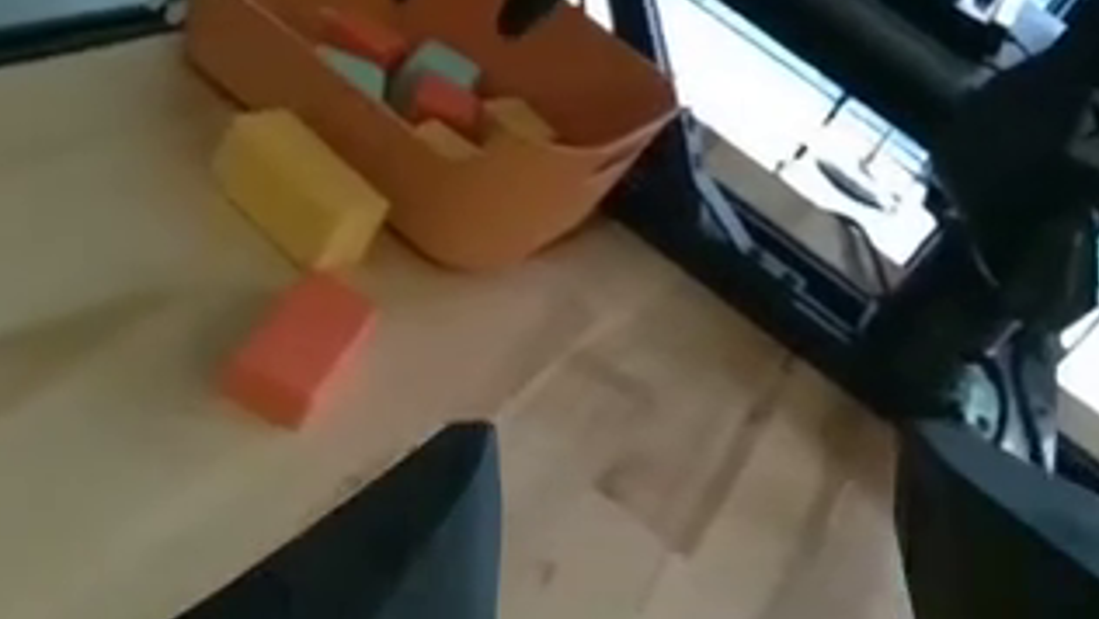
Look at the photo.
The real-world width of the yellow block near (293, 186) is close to 4cm.
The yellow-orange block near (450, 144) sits 45cm from the camera.
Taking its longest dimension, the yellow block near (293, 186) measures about 7cm.
